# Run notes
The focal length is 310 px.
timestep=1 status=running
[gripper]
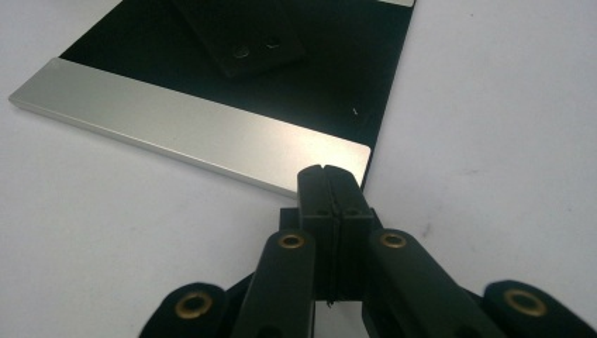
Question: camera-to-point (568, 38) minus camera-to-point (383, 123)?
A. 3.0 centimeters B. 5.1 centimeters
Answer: A.

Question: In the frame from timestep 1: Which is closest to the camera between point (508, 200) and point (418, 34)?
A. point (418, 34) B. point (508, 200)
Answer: B.

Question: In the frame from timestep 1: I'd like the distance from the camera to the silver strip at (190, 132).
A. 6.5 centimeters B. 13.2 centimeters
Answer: B.

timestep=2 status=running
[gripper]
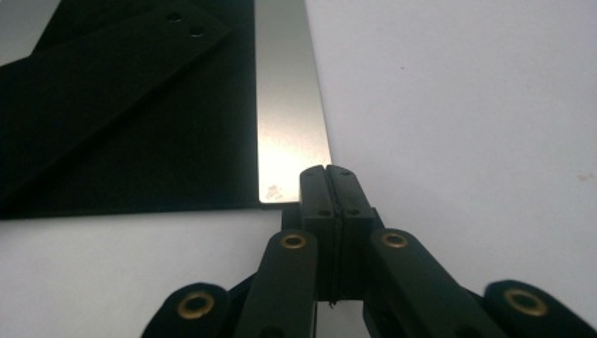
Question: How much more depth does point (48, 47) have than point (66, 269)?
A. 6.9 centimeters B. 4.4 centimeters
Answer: B.

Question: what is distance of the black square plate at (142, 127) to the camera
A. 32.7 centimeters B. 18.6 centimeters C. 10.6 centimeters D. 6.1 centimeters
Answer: C.

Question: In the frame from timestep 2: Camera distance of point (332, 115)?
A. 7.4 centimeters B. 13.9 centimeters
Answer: B.

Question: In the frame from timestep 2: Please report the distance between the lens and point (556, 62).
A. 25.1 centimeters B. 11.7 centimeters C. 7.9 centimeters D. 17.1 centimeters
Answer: D.

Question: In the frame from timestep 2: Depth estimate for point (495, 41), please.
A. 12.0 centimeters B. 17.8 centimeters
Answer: B.

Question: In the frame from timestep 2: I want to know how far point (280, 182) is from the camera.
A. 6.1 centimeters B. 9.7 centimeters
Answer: B.

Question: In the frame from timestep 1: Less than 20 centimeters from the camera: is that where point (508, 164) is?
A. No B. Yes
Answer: B.

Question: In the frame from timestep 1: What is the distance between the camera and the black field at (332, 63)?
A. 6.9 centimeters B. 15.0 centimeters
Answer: B.

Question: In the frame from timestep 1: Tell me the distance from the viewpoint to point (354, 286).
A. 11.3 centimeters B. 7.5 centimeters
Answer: B.

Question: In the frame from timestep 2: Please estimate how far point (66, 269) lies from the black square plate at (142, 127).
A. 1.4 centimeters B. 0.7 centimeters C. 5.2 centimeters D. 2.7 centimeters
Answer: C.

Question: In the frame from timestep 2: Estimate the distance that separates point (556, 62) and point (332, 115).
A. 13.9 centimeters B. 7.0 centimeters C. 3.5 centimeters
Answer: A.

